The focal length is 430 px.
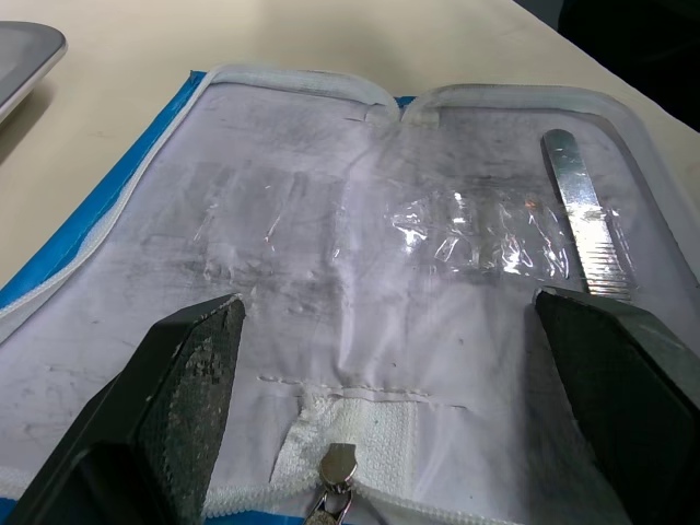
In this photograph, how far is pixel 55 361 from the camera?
92 millimetres

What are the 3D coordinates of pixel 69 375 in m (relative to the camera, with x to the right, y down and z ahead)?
(-0.059, 0.024, 0.090)

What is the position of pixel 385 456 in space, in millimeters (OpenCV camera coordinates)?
(6, 36, 80)

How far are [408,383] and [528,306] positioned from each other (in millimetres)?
36

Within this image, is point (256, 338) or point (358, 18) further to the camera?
point (358, 18)

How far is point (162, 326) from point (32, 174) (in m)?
0.126

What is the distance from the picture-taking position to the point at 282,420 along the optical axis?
8.6cm

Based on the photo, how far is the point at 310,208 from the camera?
12.7cm

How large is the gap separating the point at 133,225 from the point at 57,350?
0.041 meters

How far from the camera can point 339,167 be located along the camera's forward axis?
0.141 metres

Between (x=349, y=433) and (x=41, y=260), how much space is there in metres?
0.091

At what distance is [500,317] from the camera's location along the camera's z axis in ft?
0.332

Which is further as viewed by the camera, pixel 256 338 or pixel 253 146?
pixel 253 146

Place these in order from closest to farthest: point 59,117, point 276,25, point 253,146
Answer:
point 253,146
point 59,117
point 276,25

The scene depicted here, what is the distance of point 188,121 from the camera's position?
6.41 inches

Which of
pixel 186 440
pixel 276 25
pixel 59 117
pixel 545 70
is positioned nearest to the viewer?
pixel 186 440

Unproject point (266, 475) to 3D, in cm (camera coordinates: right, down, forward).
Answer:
(-1.5, 3.9, 7.9)

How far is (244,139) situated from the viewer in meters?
0.153

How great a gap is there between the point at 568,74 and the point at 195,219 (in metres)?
0.184

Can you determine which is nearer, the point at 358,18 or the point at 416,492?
the point at 416,492

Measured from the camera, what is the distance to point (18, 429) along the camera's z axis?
0.082m

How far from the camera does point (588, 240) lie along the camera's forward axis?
0.117 metres

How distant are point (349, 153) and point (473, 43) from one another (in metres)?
0.142
